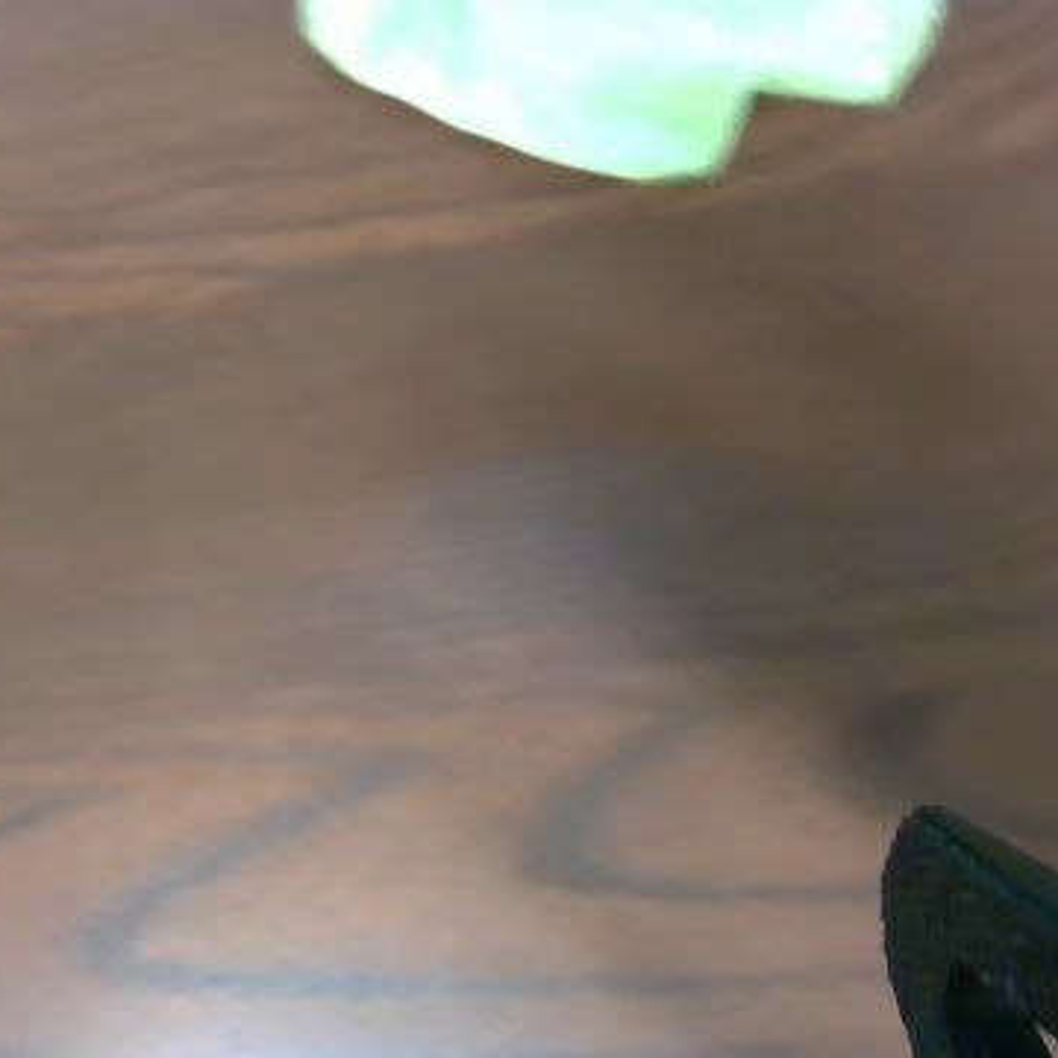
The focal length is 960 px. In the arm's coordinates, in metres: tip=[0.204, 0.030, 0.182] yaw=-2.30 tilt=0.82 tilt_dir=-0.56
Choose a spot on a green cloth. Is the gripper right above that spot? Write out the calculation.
Green cloth: pixel (609, 83)
Going straight down, the gripper lands at: (542, 894)
Error right in the image: about 0.036 m
Error up in the image: about 0.275 m
Image right, in the arm's axes = (cos(yaw), sin(yaw)) = (cos(-2.30), sin(-2.30)) = (-0.666, -0.746)
Image up, in the arm's axes = (-sin(yaw), cos(yaw)) = (0.746, -0.666)
Move = error right * image right + error up * image up = 0.036 * (-0.666, -0.746) + 0.275 * (0.746, -0.666) = (0.181, -0.210) m
Target = tip + move = (0.204, 0.030) + (0.181, -0.210) = (0.385, -0.180) m
Length of the move = sqrt(0.181^2 + (-0.210)^2) = 0.277 m
Lined up (within 0.02 m)? 0.277 >= 0.02, so no
